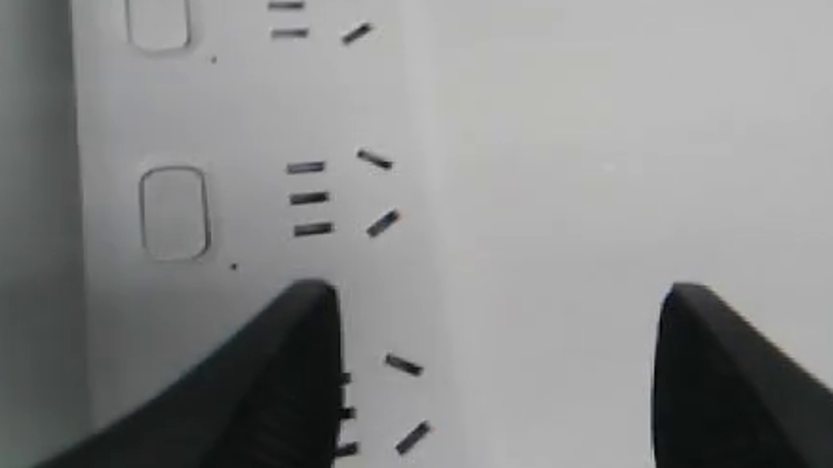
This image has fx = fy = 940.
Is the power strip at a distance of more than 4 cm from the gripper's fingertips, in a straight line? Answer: Yes
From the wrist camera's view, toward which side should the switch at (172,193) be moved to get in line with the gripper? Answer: Right
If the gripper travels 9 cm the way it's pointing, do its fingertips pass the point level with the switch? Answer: Yes
